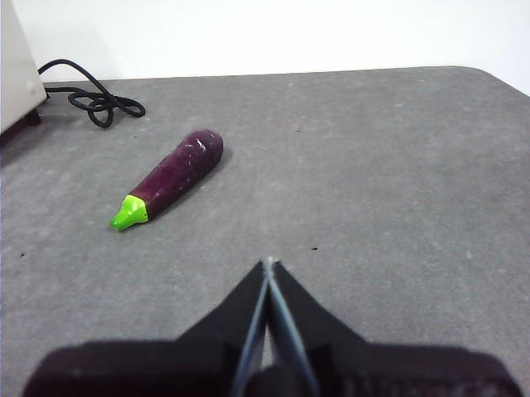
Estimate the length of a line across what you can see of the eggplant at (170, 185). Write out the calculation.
True size ≈ 3.7 cm
Edge pixels: (153, 168), (181, 196)
Size in the image = √((181 − 153)² + (196 − 168)²) = 40 px
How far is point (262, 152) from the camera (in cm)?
46.2
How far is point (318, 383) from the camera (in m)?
0.065
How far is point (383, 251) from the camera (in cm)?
30.6
